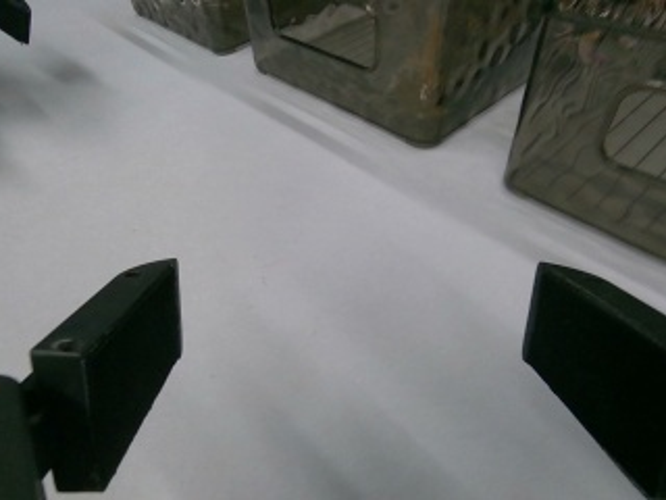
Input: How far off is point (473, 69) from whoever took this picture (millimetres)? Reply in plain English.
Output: It's about 221 millimeters away.
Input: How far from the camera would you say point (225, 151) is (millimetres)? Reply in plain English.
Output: It's about 243 millimeters away.
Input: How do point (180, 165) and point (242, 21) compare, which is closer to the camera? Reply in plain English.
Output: The closer one is point (180, 165).
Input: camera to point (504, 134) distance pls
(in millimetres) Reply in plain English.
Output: I'd estimate 238 millimeters.
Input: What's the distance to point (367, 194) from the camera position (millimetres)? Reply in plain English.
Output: I'd estimate 212 millimeters.
